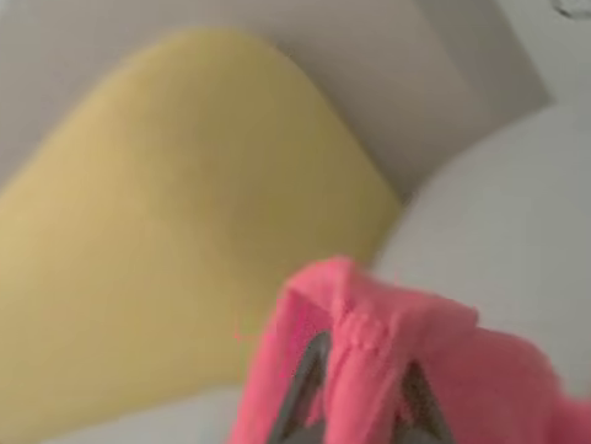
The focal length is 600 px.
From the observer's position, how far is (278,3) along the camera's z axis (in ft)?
2.62

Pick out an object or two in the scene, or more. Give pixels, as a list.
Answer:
- yellow cushion [122,244]

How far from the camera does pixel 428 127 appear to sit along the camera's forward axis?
776mm

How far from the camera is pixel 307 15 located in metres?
0.79

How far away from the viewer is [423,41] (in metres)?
0.73
